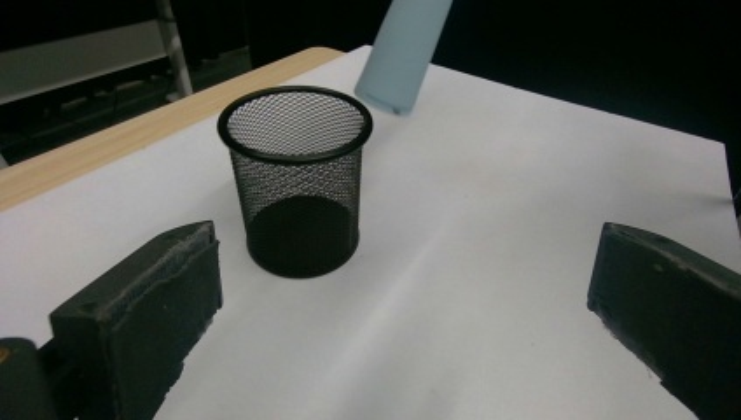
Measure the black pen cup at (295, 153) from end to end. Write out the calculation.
Physical span ≈ 12.8 cm
Edge pixels: (295, 86), (295, 277)
Span in pixels = 277 - 86 = 191 px
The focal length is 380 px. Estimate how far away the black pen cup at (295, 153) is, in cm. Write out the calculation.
Distance = focal length · physical span / span in pixels = 380 · 12.8 / 191 = 25.5 cm
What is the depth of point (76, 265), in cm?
25.3
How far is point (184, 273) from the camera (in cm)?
6.8
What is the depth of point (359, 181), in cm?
24.5
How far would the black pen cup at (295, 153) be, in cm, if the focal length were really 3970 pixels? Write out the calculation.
Distance = focal length · physical span / span in pixels = 3970 · 12.8 / 191 = 266.1 cm
